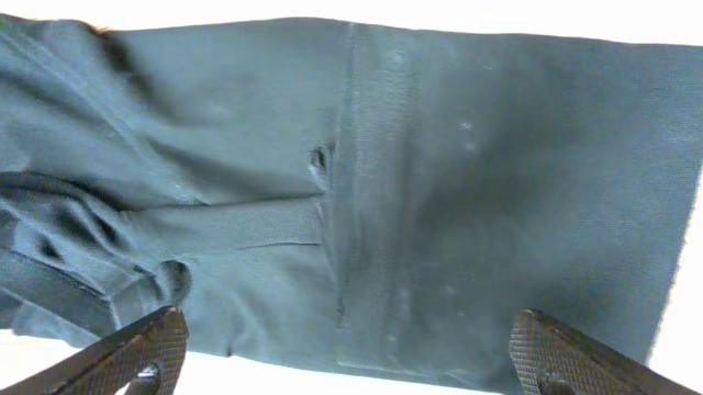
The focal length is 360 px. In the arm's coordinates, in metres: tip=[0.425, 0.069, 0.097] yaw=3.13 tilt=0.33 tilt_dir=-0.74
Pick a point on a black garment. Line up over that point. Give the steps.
Black garment: at (355, 185)
Spot straight below the gripper: (393, 228)
Offset right in the image ≈ -0.020 m
Offset up in the image ≈ 0.021 m
Image right, in the arm's axes = (cos(yaw), sin(yaw)) = (cos(3.13), sin(3.13)) = (-1.000, 0.012)
Image up, in the arm's axes = (-sin(yaw), cos(yaw)) = (-0.012, -1.000)
Move = offset right * image right + offset up * image up = -0.020 * (-1.000, 0.012) + 0.021 * (-0.012, -1.000) = (0.020, -0.021) m
New position = tip + move = (0.425, 0.069) + (0.020, -0.021) = (0.445, 0.048) m
Length of the move = sqrt(0.020^2 + (-0.021)^2) = 0.029 m
Lined up already (within 0.02 m)? 0.029 >= 0.02, so no
